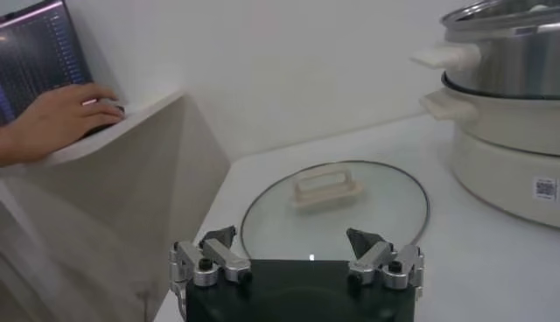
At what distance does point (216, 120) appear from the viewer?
699 millimetres

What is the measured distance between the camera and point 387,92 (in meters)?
0.634

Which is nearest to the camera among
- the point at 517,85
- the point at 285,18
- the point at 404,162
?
the point at 517,85

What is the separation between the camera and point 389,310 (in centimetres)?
12.4

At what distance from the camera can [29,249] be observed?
0.764 m

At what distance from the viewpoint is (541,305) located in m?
0.246

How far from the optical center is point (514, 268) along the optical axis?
0.916 ft

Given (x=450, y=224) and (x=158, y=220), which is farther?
(x=158, y=220)

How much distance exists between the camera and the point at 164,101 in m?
0.587

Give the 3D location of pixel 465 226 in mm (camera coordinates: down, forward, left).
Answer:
(76, 340, -220)

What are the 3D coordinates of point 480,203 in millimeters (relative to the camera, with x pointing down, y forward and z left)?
(52, 365, -256)

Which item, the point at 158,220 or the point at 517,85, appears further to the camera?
the point at 158,220

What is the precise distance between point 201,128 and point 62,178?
1.480ft

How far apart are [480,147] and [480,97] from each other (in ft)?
0.225

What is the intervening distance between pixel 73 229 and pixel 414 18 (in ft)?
3.570

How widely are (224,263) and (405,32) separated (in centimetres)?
60.2

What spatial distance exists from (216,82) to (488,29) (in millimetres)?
523

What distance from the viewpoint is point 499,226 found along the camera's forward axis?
0.327m

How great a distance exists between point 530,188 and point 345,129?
1.356 ft

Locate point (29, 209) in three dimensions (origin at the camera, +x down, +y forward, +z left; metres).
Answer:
(0.145, 0.876, 0.775)

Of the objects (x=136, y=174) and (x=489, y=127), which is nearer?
(x=489, y=127)

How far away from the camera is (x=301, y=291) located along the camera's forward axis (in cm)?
13.5

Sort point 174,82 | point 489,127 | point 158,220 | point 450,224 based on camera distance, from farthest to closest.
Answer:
point 158,220, point 174,82, point 450,224, point 489,127
